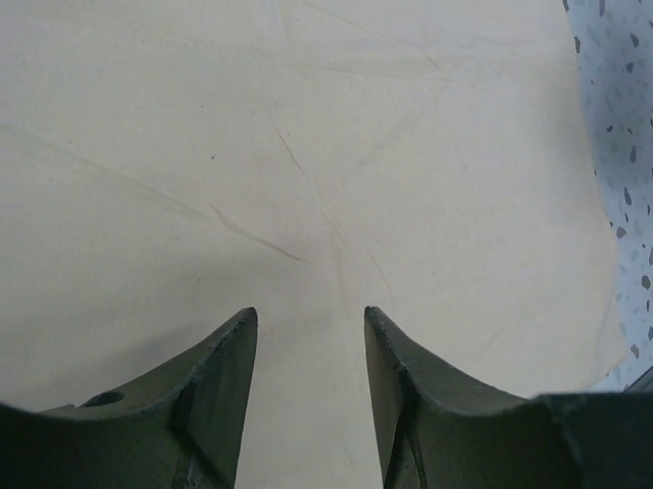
What's the depth to the surface at (53, 37)?
1. 17 cm
2. 30 cm
3. 50 cm
1
depth check: the surface at (617, 102) beyond the surface at (451, 212)?
1. Yes
2. No
1
How far is the surface at (364, 130) from where the picture was taken?
1. 49 cm
2. 95 cm
3. 26 cm
4. 13 cm
3
how much further is the surface at (612, 368) than the surface at (424, 87) from the cam
1. 11 cm
2. 3 cm
3. 6 cm
4. 21 cm
1
How far back from the lens is the surface at (391, 386)?
1. 26 cm
2. 9 cm
3. 5 cm
4. 15 cm
2
